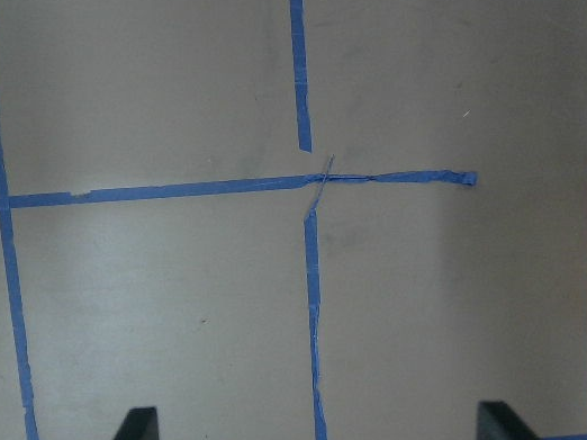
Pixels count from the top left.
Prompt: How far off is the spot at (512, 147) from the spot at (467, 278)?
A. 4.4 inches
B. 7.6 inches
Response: A. 4.4 inches

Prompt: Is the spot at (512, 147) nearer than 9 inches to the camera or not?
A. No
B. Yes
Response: A. No

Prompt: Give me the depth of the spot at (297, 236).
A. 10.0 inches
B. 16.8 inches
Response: B. 16.8 inches

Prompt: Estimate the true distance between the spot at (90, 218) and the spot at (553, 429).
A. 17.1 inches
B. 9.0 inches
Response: A. 17.1 inches

